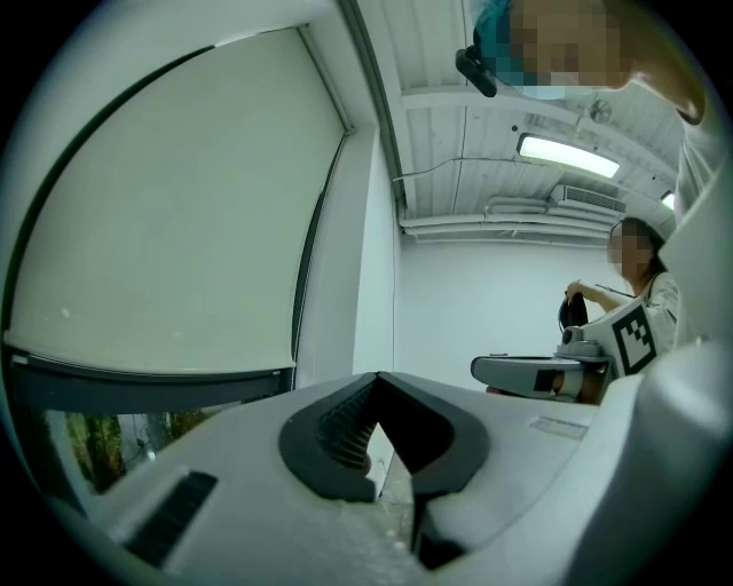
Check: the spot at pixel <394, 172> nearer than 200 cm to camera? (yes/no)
yes

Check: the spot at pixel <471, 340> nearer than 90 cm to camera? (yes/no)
no

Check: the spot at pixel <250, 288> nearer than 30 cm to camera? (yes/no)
no

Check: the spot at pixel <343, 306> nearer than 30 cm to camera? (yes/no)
no

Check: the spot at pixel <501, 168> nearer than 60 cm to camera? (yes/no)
no

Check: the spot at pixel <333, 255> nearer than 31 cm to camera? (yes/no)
no

